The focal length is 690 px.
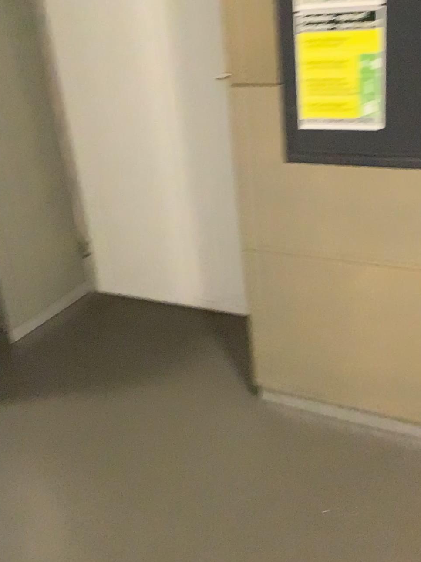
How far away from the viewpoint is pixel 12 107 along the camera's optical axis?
259 centimetres

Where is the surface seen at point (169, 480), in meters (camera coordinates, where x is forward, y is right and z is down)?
(2.10, -0.12, 0.59)

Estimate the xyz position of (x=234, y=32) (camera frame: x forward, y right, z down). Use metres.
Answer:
(2.02, 0.07, -0.74)

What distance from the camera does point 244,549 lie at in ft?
6.07

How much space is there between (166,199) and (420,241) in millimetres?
1241

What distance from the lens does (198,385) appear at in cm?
251

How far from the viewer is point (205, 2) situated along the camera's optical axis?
2347 millimetres

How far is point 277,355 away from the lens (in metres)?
2.29

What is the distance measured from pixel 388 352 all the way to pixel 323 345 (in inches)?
8.0

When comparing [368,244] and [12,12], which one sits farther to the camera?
[12,12]

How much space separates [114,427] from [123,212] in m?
1.01

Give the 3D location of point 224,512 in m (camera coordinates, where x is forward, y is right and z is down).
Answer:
(1.96, 0.04, 0.64)

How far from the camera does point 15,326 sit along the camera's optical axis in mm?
2878

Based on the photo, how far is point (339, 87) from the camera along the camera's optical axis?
177 centimetres

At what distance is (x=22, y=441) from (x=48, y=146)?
118 cm

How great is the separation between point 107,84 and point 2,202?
2.03ft

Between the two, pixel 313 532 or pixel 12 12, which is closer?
pixel 313 532

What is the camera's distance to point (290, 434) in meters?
2.22

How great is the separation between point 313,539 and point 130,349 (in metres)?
1.15

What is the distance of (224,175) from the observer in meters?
2.65
